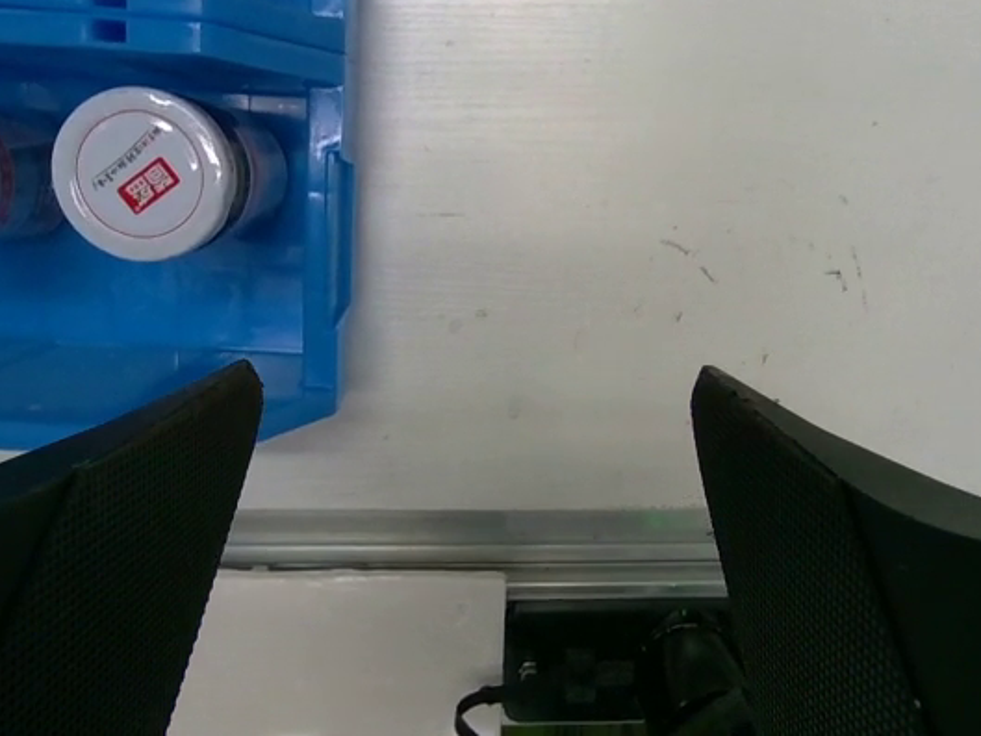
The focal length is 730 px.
### For alignment with the blue bin located at 41,336, what lateral step should the arm take? Report lengths in millimetres.
left 225

### Is the short round-lidded jar located at 160,175 positioned less than 350 mm from the arm's fingertips?
Yes.

### Say the depth of the blue bin located at 41,336. Report lengths in millimetres.
358

